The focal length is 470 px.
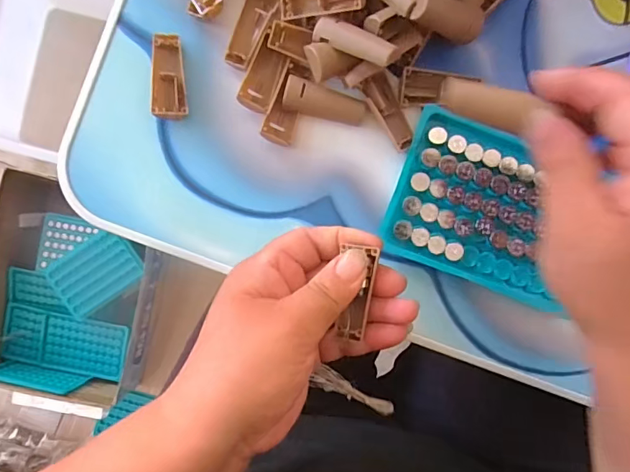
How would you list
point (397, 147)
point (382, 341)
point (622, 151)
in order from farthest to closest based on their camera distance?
point (397, 147), point (382, 341), point (622, 151)

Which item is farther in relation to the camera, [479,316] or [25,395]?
[25,395]

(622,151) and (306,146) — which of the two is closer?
(622,151)

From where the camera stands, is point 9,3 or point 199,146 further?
point 9,3

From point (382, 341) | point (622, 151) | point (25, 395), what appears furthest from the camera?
point (25, 395)

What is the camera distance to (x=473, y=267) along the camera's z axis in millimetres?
298

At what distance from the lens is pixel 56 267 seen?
691 mm

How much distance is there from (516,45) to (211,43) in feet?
0.64

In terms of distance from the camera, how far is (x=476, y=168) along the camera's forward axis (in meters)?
0.29

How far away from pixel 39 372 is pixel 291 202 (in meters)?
0.64

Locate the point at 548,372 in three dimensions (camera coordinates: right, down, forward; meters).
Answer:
(0.138, 0.081, 0.278)

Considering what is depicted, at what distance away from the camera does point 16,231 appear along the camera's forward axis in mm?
680

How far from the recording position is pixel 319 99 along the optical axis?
29.0 cm

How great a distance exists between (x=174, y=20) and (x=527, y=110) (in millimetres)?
216

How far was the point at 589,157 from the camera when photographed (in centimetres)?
20.3

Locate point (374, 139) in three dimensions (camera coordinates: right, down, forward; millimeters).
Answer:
(36, -59, 295)

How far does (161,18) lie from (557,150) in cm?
24.1

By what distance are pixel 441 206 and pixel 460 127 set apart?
0.165 ft

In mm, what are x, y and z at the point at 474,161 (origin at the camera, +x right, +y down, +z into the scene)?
(98, -45, 295)

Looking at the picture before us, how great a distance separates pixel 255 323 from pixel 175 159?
13.8 cm

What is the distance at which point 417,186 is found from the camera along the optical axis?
292mm

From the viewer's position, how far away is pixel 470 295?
306mm

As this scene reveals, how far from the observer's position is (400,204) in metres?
0.29
